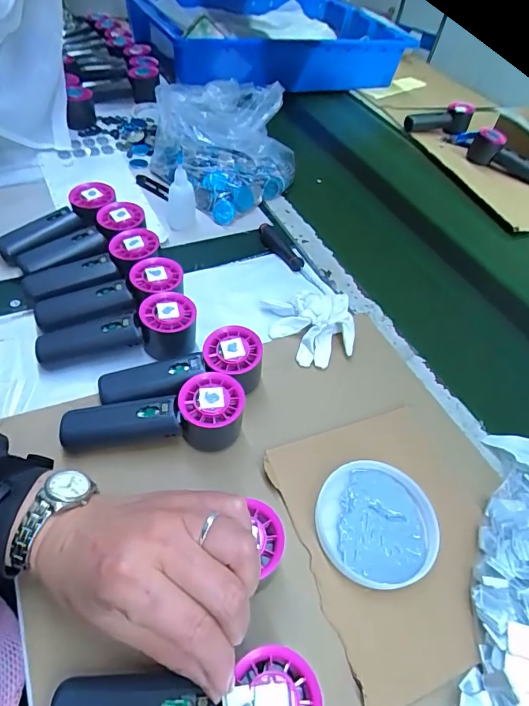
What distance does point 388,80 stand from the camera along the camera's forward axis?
3.753 ft

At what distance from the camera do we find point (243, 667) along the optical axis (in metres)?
0.259

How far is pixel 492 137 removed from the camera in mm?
857

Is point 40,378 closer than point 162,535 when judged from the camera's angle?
No

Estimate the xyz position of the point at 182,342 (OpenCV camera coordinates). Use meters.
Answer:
(-0.089, -0.011, 0.464)

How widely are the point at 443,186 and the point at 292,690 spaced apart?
0.862m

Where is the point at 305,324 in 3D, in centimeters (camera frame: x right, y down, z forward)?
(4.6, -3.2, 48.7)

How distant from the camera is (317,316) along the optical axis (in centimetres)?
48.1

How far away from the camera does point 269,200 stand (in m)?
0.694

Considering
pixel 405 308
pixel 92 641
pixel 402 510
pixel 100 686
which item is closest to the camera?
pixel 100 686

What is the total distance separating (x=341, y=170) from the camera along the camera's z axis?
754 mm

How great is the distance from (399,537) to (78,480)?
10.24 inches

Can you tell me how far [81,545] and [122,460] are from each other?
153mm

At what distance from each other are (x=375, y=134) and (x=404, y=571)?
3.196ft

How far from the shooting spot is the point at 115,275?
19.32 inches

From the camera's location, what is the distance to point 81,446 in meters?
0.369

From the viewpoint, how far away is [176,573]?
22.0cm

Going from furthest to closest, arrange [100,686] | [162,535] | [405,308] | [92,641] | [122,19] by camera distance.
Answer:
[122,19] → [405,308] → [92,641] → [100,686] → [162,535]

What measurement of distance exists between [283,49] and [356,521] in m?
0.956

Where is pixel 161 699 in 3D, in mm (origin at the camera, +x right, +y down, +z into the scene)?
(-61, 205, 253)

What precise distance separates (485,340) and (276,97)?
1.862 feet

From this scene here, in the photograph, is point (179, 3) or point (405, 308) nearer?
point (405, 308)

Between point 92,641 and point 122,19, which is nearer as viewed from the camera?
point 92,641
